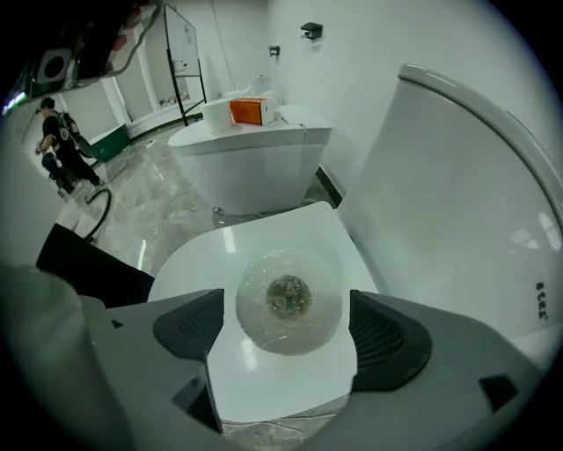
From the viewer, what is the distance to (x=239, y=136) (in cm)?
39.6

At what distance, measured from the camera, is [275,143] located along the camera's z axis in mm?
444

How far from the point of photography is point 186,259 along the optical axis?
0.748 feet

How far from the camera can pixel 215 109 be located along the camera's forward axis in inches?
13.50

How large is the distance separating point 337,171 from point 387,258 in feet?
2.479

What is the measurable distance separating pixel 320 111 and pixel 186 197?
1.180 metres

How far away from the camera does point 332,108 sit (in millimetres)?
667

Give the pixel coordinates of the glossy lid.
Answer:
(263,379)

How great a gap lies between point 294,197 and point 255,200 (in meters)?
0.219

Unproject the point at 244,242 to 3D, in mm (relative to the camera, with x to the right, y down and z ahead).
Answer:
(-72, 34, 248)

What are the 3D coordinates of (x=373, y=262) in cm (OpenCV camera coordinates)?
(18.6, 7.5, 23.4)

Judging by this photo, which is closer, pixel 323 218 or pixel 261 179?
pixel 323 218

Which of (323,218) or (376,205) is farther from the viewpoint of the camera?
(323,218)

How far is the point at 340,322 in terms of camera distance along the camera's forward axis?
17.3 centimetres

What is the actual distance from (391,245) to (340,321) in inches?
5.99

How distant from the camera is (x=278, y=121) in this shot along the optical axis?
17.41 inches

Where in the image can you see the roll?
(288, 299)

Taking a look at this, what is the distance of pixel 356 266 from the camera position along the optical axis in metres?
0.219

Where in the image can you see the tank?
[457, 193]

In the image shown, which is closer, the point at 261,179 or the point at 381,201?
the point at 381,201
